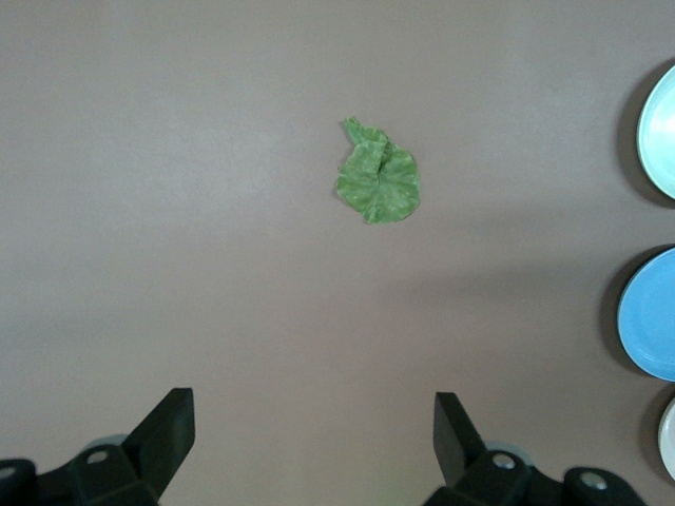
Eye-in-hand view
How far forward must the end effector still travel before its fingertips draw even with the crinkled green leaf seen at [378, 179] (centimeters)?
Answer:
40.0 centimeters.
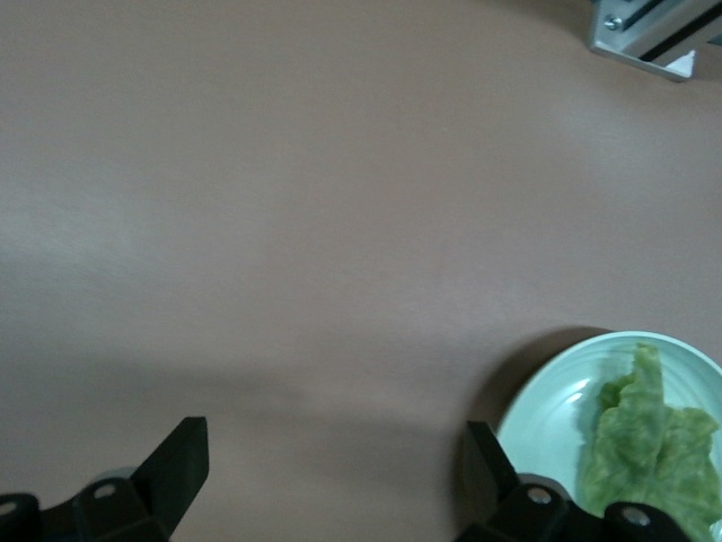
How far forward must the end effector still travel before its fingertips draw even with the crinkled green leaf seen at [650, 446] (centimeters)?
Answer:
11.4 centimeters.
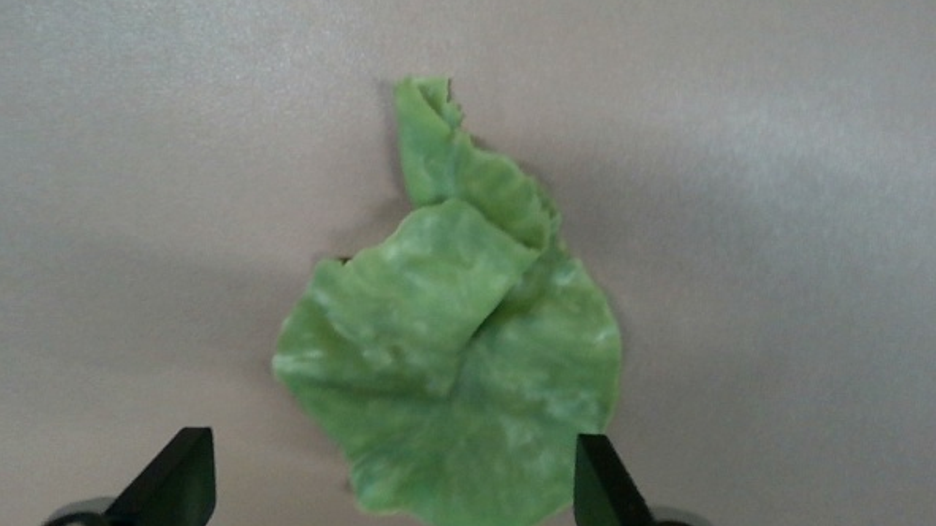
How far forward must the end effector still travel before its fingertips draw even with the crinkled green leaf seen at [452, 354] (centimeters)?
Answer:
3.1 centimeters.
